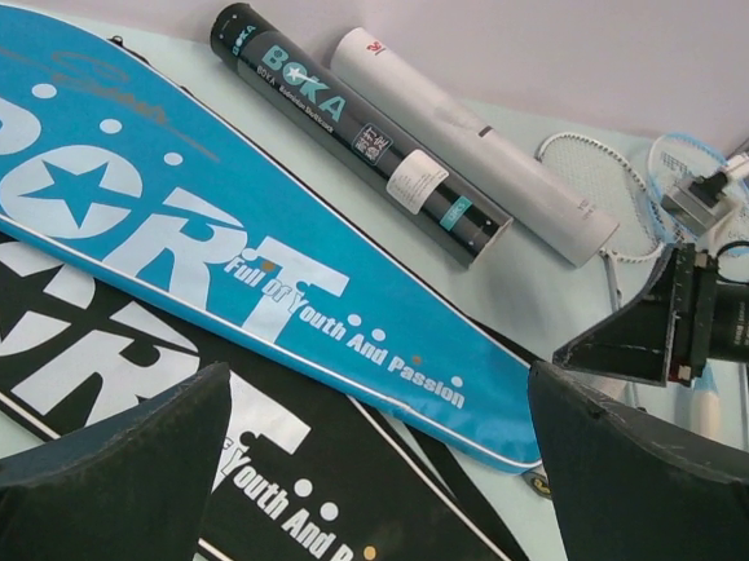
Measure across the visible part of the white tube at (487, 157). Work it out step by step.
True size ≈ 38.9 cm
Endpoints: (342, 41), (601, 248)
Apparent size = √((601 − 342)² + (248 − 41)²) = 332 px
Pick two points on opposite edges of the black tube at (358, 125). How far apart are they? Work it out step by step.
True size ≈ 6.3 cm
Endpoints: (334, 155), (373, 108)
Apparent size = √((373 − 334)² + (155 − 108)²) = 61 px
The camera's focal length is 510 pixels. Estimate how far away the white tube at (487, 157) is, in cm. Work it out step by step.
Depth = focal length × true size ÷ apparent size = 510 × 38.9 ÷ 332 = 59.8 cm
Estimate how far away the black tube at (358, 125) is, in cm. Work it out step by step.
Depth = focal length × true size ÷ apparent size = 510 × 6.3 ÷ 61 = 52.7 cm
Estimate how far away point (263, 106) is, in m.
0.568
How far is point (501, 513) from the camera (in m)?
0.400
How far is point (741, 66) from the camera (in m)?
0.754
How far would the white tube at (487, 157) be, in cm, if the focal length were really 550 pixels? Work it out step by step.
Depth = focal length × true size ÷ apparent size = 550 × 38.9 ÷ 332 = 64.4 cm
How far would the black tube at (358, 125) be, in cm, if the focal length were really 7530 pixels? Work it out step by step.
Depth = focal length × true size ÷ apparent size = 7530 × 6.3 ÷ 61 = 777.7 cm
